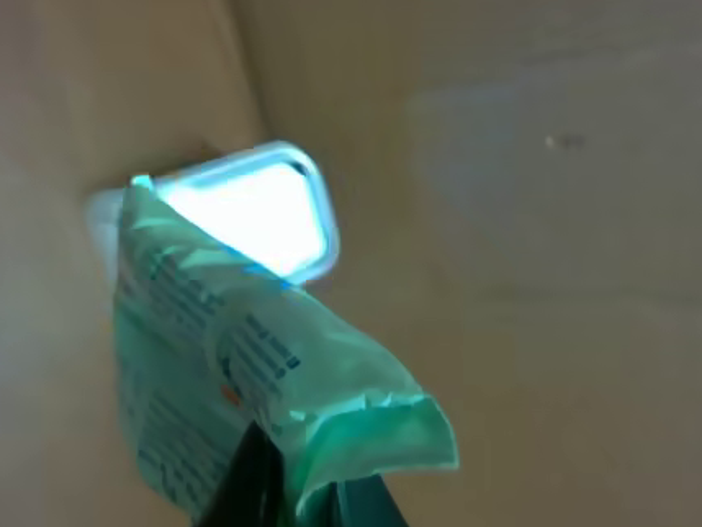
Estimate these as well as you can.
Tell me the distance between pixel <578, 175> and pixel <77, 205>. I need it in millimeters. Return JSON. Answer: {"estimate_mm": 299}
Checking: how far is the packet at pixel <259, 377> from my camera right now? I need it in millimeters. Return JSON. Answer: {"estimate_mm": 87}
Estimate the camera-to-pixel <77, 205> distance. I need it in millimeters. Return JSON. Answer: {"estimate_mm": 298}
